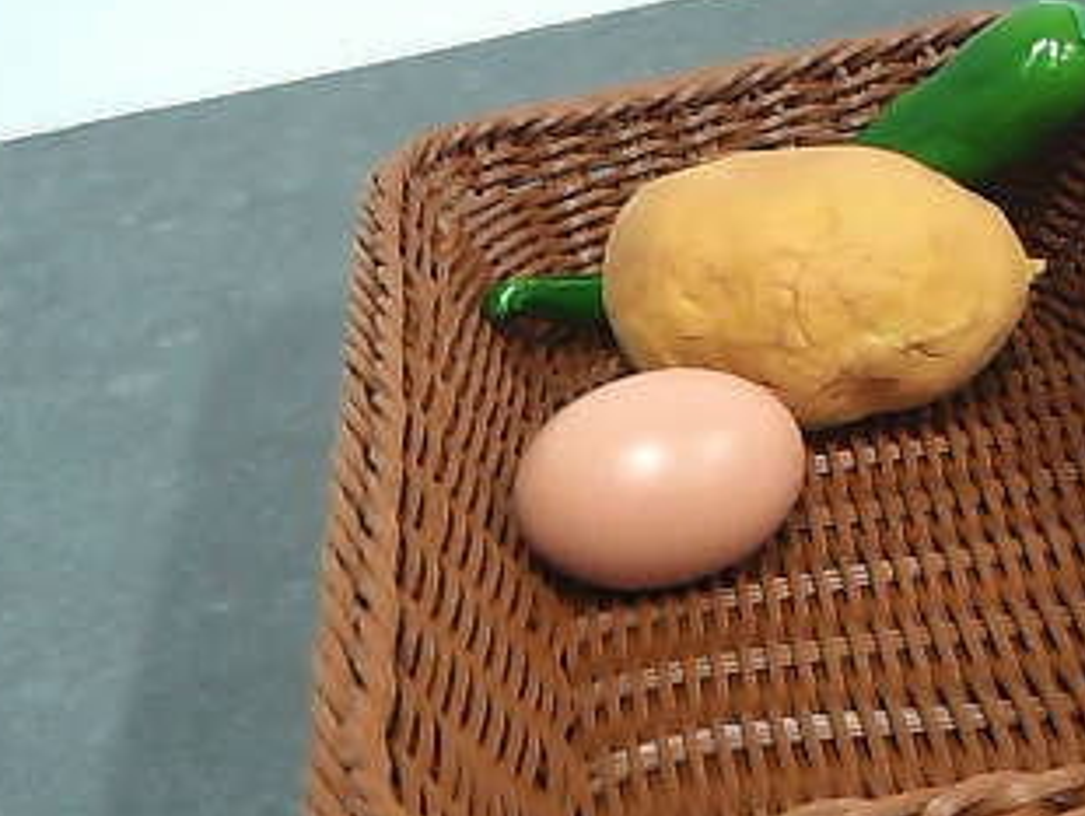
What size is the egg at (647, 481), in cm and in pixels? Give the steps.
Real size ≈ 6.0 cm
Edge pixels: (519, 524), (801, 430)
Size in the image = √((801 − 519)² + (524 − 430)²) = 297 px
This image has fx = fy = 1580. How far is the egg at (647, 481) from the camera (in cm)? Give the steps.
Distance = focal length × real size ÷ size in the image = 1580 × 6.0 ÷ 297 = 31.9 cm
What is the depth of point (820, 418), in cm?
35.1
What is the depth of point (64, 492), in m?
0.430
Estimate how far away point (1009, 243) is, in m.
0.345
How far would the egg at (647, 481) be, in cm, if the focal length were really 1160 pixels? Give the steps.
Distance = focal length × real size ÷ size in the image = 1160 × 6.0 ÷ 297 = 23.4 cm
